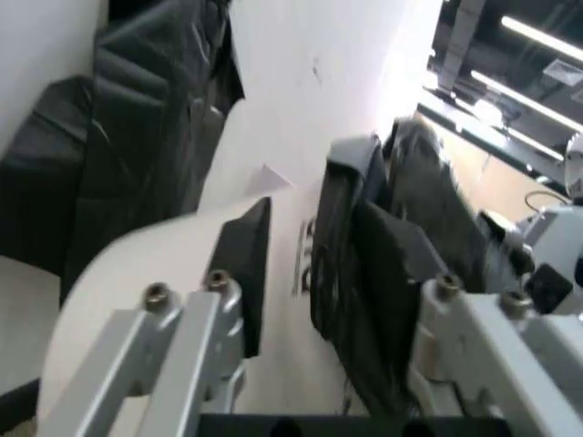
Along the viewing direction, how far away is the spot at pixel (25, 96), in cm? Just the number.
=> 29.4
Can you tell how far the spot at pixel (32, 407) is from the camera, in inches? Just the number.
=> 17.4
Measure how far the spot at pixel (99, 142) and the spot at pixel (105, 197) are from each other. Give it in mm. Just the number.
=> 51
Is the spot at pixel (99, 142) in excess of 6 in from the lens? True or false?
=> True.
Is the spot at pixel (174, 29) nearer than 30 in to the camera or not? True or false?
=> True.
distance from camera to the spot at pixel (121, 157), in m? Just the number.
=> 0.345
